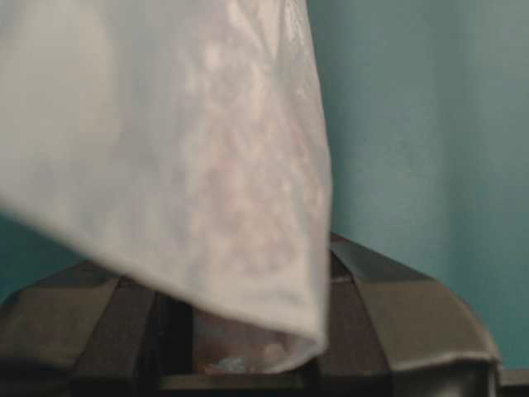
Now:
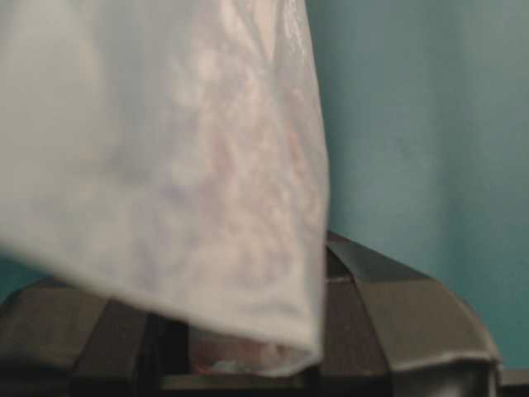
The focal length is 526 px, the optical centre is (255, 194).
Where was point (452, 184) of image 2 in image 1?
[455, 186]
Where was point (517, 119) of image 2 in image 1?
[519, 122]
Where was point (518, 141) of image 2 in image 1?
[520, 143]
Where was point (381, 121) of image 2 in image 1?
[383, 124]
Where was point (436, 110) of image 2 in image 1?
[438, 113]
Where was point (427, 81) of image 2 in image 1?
[430, 84]
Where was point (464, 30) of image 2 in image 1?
[467, 32]
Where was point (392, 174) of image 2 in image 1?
[394, 177]
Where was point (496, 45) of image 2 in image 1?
[498, 48]
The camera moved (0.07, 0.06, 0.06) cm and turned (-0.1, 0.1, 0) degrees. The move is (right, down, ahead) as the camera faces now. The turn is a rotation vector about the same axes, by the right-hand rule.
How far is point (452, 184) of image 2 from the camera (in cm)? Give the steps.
In image 1: (455, 186)
Lens distortion: small
Corrected for the turn = (455, 186) rotated by (0.1, -0.1, 0) degrees = (454, 185)
Shift in x = 454 − 452 = 2 px, too small to triangulate
Estimated depth ≈ 20.9 cm
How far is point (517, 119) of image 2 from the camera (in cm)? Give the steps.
In image 1: (519, 122)
Lens distortion: small
Corrected for the turn = (519, 122) rotated by (0.1, -0.1, 0) degrees = (518, 121)
Shift in y = 121 − 119 = 2 px, too small to triangulate
Estimated depth ≈ 22.3 cm
